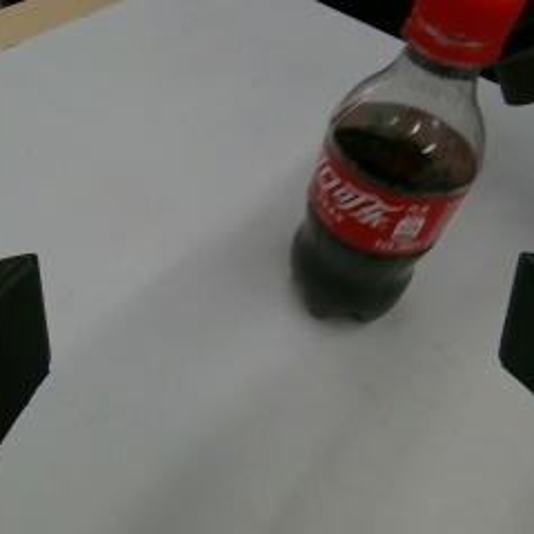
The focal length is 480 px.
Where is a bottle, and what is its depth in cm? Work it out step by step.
Location: (403, 139)
Edge pixels: (329, 131), (476, 175)
Size in pixels = sqrt((476 - 329)**2 + (175 - 131)**2) = 153 px
Real size ~ 6.1 cm
Distance = focal length * real size / size in pixels = 480 * 6.1 / 153 = 19.1 cm
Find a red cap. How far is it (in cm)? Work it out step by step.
Location: (459, 27)
Edge pixels: (406, 33), (508, 33)
Size in pixels = 508 - 406 = 102 px
Real size ~ 3.4 cm
Distance = focal length * real size / size in pixels = 480 * 3.4 / 102 = 16.0 cm
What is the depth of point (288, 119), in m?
0.359
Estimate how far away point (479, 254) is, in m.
0.298
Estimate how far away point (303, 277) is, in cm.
25.3
